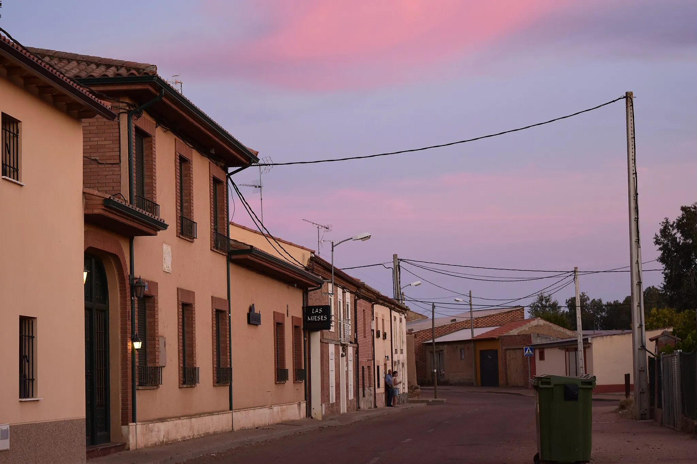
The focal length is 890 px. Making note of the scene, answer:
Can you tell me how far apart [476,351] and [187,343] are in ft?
169

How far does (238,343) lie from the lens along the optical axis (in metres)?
23.0

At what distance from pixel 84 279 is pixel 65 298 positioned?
2.24 m

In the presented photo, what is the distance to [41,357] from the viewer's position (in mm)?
12406

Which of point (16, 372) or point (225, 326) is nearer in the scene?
point (16, 372)

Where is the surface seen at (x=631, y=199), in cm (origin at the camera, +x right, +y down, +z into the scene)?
(801, -93, 2523)

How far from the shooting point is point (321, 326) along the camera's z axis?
30219mm

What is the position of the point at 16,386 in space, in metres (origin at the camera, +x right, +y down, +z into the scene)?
(-4.37, 2.03, 11.72)

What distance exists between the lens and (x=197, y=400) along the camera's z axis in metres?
19.8

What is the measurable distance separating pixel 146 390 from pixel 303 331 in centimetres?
1405

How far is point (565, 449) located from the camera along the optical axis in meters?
13.2

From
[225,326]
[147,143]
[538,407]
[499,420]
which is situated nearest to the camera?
[538,407]

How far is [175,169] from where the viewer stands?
19219 millimetres

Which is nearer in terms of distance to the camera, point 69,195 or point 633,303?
point 69,195

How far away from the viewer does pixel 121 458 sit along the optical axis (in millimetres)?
14641

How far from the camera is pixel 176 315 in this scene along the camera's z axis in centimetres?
1880

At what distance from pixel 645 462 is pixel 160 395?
9.20 m

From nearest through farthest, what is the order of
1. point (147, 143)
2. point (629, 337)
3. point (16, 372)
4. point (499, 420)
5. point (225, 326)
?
point (16, 372) → point (147, 143) → point (225, 326) → point (499, 420) → point (629, 337)

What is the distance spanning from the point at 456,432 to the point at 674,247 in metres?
42.3

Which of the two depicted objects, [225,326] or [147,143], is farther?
[225,326]

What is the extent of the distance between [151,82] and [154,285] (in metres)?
3.94

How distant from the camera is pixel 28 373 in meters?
12.2

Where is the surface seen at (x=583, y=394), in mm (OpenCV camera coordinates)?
(3618, 2514, 13734)
